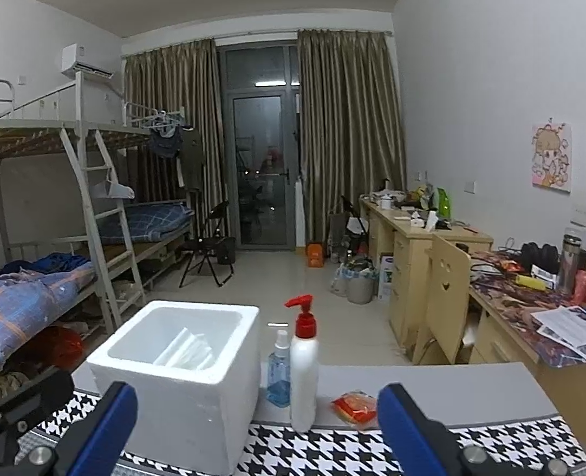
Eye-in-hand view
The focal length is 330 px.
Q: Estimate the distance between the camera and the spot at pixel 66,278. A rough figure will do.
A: 5 feet
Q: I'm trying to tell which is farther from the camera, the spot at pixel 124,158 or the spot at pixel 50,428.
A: the spot at pixel 124,158
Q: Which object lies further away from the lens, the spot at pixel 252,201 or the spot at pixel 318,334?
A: the spot at pixel 252,201
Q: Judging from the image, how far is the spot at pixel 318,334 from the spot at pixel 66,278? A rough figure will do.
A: 5 feet
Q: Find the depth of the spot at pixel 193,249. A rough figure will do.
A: 11 feet
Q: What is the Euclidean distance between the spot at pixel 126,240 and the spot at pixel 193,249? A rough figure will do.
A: 4 feet
